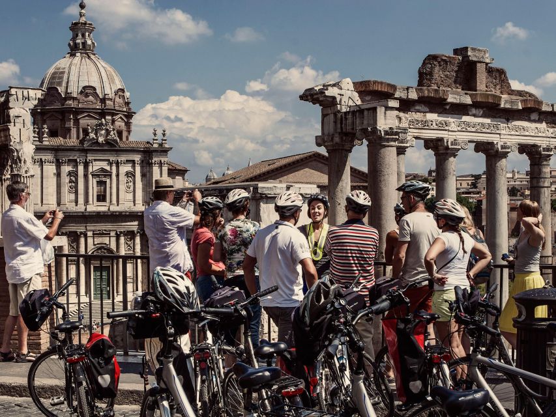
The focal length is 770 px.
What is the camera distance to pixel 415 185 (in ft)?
21.1

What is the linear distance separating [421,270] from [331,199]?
8.35 metres

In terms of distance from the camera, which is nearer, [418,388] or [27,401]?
[418,388]

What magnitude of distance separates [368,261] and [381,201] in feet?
26.0

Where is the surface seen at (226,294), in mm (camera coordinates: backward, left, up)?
(-5066, 337, -566)

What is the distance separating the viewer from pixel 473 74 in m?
17.1

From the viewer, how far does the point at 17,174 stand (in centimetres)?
1427

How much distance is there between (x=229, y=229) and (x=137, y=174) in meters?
48.5

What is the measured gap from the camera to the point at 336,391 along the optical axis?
4574mm

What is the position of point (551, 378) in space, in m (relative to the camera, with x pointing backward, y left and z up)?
(-4.25, -1.50, -0.94)

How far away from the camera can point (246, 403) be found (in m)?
3.89

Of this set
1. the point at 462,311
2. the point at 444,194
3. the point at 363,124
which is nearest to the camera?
the point at 462,311

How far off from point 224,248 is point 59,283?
12.4 feet

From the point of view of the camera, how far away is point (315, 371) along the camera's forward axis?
15.4 ft

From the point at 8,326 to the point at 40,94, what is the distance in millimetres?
7742

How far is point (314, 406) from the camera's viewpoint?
4.53m

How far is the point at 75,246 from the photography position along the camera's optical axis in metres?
51.5

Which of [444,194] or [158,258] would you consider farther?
[444,194]

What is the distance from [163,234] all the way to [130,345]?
1059cm

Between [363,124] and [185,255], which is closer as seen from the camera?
[185,255]

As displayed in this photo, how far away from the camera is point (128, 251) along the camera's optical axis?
52.9 m

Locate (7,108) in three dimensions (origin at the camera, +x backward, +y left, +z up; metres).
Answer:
(-14.09, 4.92, 1.82)

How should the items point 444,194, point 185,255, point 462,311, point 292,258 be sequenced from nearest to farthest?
point 462,311
point 292,258
point 185,255
point 444,194
